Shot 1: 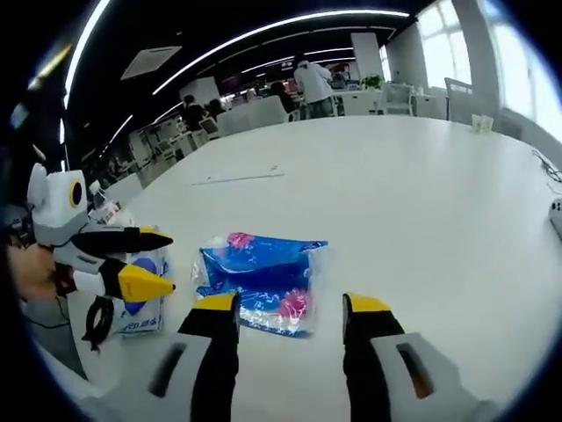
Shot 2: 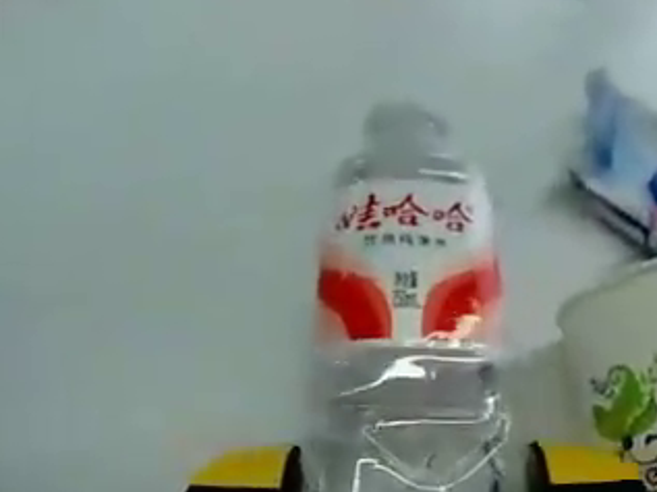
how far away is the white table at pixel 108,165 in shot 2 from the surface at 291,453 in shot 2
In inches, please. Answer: around 6.6 inches
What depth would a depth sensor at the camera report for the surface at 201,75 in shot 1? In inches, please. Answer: around 151.9 inches
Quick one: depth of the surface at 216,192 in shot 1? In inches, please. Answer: around 15.5 inches
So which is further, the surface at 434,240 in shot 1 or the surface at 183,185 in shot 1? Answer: the surface at 183,185 in shot 1
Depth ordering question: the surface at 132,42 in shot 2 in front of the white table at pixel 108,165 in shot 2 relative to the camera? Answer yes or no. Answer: no
